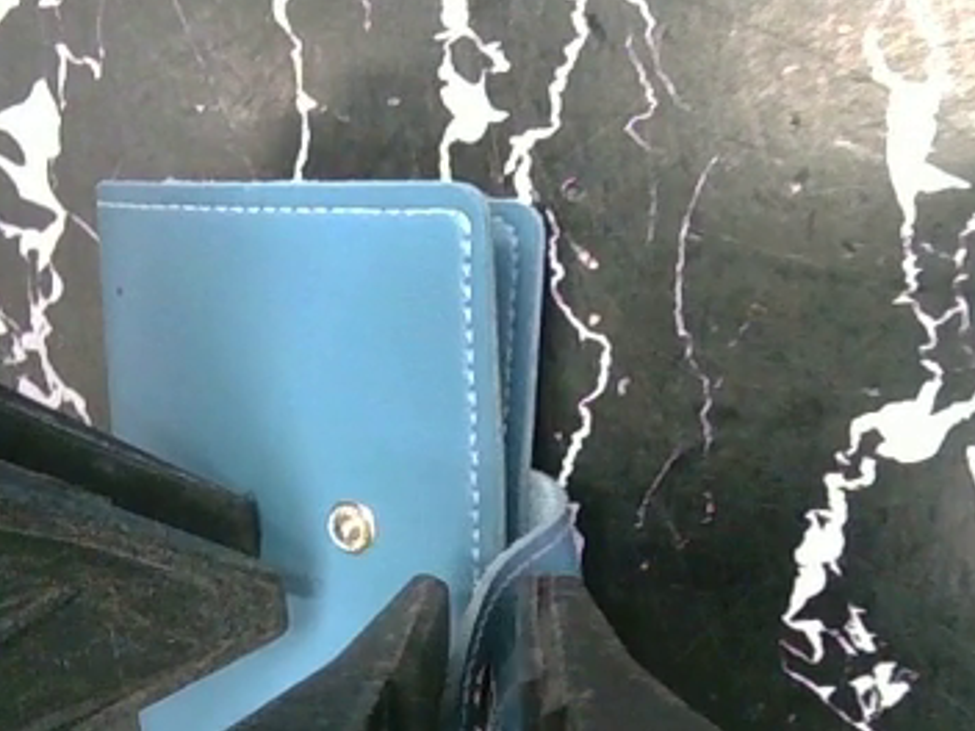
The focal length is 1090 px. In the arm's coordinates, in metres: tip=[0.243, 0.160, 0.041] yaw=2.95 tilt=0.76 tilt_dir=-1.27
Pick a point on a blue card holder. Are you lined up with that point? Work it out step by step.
Blue card holder: pixel (328, 341)
Spot straight below the gripper: (490, 587)
Offset right in the picture ≈ -0.029 m
Offset up in the picture ≈ 0.032 m
Picture right, in the arm's axes = (cos(yaw), sin(yaw)) = (cos(2.95), sin(2.95)) = (-0.982, 0.190)
Picture up, in the arm's axes = (-sin(yaw), cos(yaw)) = (-0.190, -0.982)
Move = offset right × picture right + offset up × picture up = -0.029 × (-0.982, 0.190) + 0.032 × (-0.190, -0.982) = (0.022, -0.037) m
Target = tip + move = (0.243, 0.160) + (0.022, -0.037) = (0.265, 0.123) m
Distance to move = √(0.022² + (-0.037)²) = 0.043 m
Lined up (within 0.02 m)? 0.043 ≥ 0.02, so no
